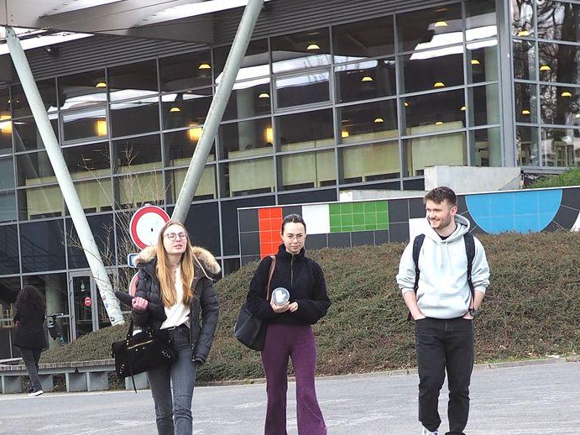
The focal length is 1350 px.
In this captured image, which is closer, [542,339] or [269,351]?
[269,351]

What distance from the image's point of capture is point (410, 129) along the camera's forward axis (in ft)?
91.5

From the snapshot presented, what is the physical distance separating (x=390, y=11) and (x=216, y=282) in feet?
24.1

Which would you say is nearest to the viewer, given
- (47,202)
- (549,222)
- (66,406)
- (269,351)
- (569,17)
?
(269,351)

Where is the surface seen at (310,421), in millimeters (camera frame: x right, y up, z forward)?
(137, -1394, 9208)

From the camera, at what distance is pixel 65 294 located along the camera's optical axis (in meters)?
33.4

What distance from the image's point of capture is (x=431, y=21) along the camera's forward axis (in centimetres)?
2746

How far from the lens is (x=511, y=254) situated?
834 inches

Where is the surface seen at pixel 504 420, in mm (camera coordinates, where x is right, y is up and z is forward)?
(1817, -1724, 11564)

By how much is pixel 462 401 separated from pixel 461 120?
712 inches

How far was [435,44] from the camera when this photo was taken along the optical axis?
27427mm

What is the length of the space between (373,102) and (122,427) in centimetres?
1567

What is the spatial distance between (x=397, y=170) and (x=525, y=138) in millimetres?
2790

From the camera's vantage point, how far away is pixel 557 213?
2311cm

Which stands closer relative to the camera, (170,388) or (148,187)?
(170,388)

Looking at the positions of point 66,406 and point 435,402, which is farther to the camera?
point 66,406

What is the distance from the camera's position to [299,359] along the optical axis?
931 centimetres

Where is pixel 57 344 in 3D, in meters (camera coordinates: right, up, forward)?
(-5.72, -3.13, 32.96)

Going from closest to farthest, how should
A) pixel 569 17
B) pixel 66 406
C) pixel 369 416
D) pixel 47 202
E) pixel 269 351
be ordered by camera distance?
pixel 269 351
pixel 369 416
pixel 66 406
pixel 569 17
pixel 47 202

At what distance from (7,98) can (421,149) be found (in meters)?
12.5

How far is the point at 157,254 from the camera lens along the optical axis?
9.23 m

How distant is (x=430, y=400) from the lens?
9482 mm

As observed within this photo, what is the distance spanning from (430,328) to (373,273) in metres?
12.2
